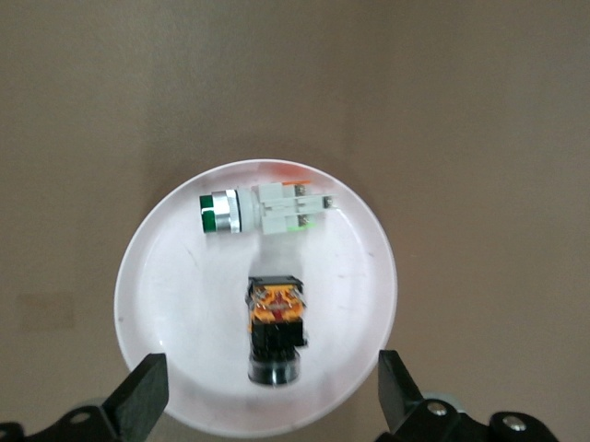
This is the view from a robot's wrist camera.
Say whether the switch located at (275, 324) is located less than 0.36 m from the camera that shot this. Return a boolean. True
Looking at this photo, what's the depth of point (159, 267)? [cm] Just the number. 22.8
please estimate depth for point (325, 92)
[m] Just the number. 0.250
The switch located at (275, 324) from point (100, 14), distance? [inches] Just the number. 8.5
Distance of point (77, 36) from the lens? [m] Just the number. 0.209
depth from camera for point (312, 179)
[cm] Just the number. 24.0
